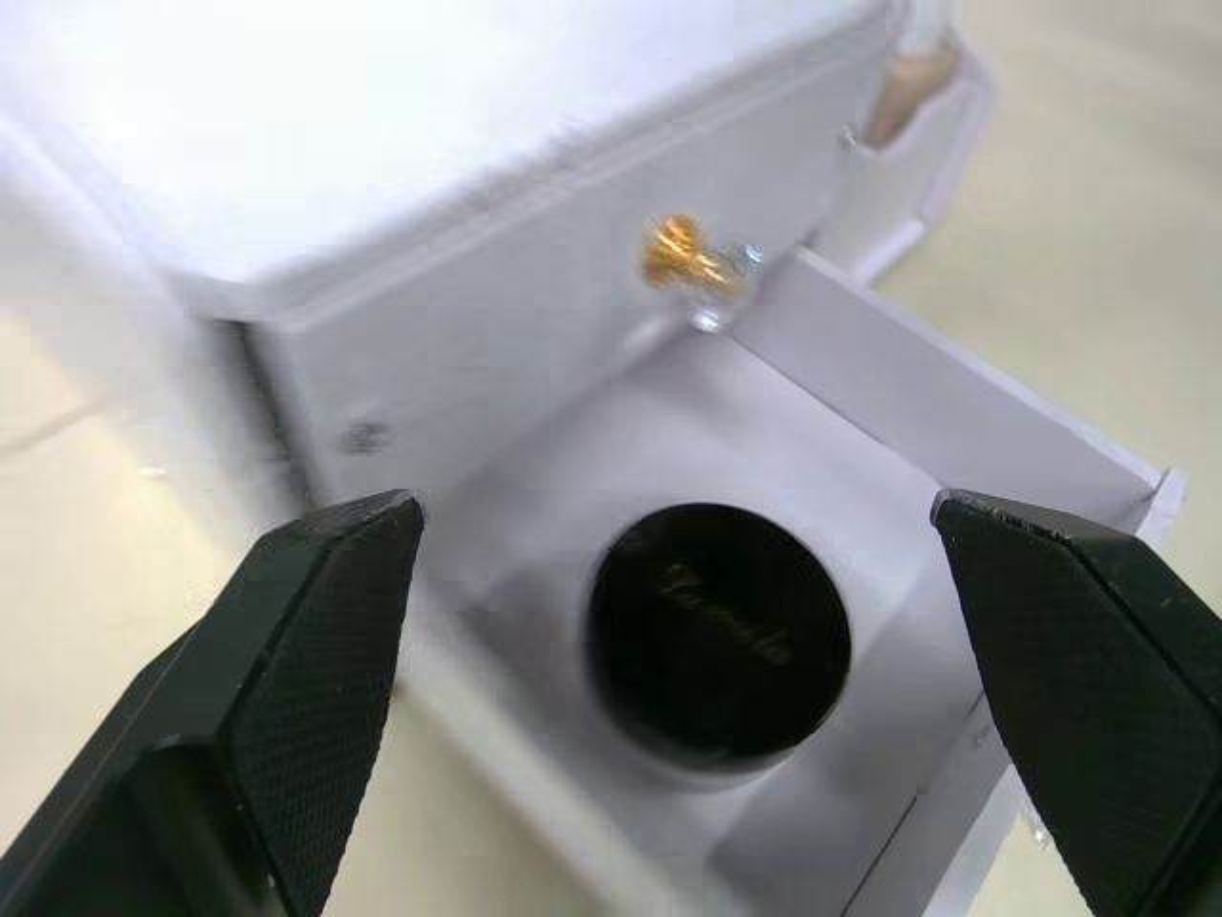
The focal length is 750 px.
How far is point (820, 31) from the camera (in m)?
0.15
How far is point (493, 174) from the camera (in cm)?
11.0
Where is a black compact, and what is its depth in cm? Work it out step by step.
Position in the image: (720, 633)
Edges: (595, 575), (836, 696)
Size in pixels = sqrt((836 - 595)^2 + (696 - 575)^2) = 270 px
Physical size: about 5.0 cm
Distance = focal length * physical size / size in pixels = 750 * 5.0 / 270 = 13.9 cm
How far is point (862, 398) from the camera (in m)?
0.21
